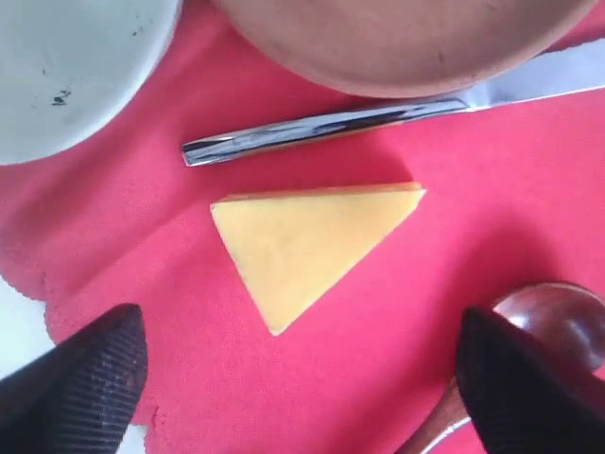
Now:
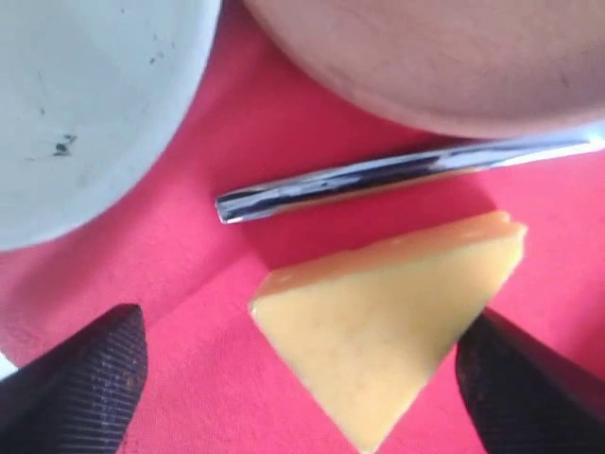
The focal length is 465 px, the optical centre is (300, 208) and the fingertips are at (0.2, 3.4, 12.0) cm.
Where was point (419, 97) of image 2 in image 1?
[335, 66]
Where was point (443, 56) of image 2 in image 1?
[355, 36]
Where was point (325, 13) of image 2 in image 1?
[268, 1]
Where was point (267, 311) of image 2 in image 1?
[226, 215]
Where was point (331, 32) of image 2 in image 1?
[272, 16]
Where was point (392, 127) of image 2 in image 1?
[320, 90]
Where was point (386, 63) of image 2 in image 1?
[312, 40]
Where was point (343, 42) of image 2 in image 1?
[281, 23]
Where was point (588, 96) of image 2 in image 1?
[455, 69]
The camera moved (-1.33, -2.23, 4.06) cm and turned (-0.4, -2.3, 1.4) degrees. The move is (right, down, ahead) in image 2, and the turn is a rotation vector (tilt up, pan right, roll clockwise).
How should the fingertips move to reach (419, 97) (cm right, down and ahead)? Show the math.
Same point in image 1: (335, 66)
Lens distortion: small
Corrected for the turn = (335, 66) rotated by (0.4, 2.3, -1.4) degrees = (350, 61)
Disparity in x = 350 − 419 = -69 px
Pixels from centre = 350 − 300 = 50 px
Depth = (focal length × move right − pixels from centre × move ahead) ÷ disparity = (465 × (-1.33) − 50 × 4.06) ÷ (-69) = (-618.45 − 203) ÷ (-69) = -821.45 ÷ (-69) = 11.9 cm
Right of the camera = (x − centre x) × depth ÷ focal length = (419 − 300) × 11.9 ÷ 465 = 3.0 cm
Down from the camera = (y − centre y) × depth ÷ focal length = (97 − 208) × 11.9 ÷ 465 = -2.8 cm
Offset = (right, down, depth) − fingertips = (3.0, -2.8, 11.9) − (0.2, 3.4, 12.0) = (2.8, -6.2, -0.1) cm
Between the fingers? no
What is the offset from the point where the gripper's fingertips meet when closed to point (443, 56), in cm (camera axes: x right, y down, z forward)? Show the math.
Same point in image 1: (355, 36)
Lens distortion: small
Corrected for the turn = (355, 36) rotated by (0.4, 2.3, -1.4) degrees = (370, 30)
Disparity in x = 370 − 443 = -73 px
Pixels from centre = 370 − 300 = 70 px
Depth = (focal length × move right − pixels from centre × move ahead) ÷ disparity = (465 × (-1.33) − 70 × 4.06) ÷ (-73) = (-618.45 − 284.2) ÷ (-73) = -902.65 ÷ (-73) = 12.4 cm
Right of the camera = (x − centre x) × depth ÷ focal length = (443 − 300) × 12.4 ÷ 465 = 3.8 cm
Down from the camera = (y − centre y) × depth ÷ focal length = (56 − 208) × 12.4 ÷ 465 = -4.1 cm
Offset = (right, down, depth) − fingertips = (3.8, -4.1, 12.4) − (0.2, 3.4, 12.0) = (3.6, -7.5, 0.4) cm
Between the fingers? no
